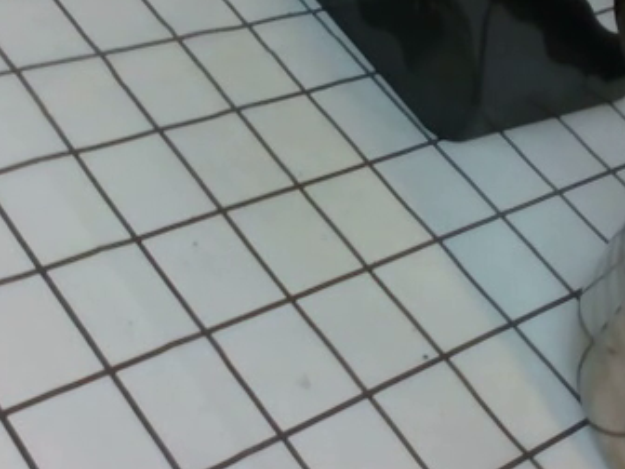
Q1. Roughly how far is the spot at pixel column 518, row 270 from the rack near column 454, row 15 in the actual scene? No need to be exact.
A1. 15 centimeters

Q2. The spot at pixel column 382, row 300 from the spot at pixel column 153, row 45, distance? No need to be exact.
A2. 15 centimeters

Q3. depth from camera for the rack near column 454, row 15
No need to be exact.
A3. 55 centimeters

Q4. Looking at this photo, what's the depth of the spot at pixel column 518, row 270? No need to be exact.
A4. 47 centimeters

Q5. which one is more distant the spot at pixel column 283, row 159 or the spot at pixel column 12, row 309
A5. the spot at pixel column 283, row 159

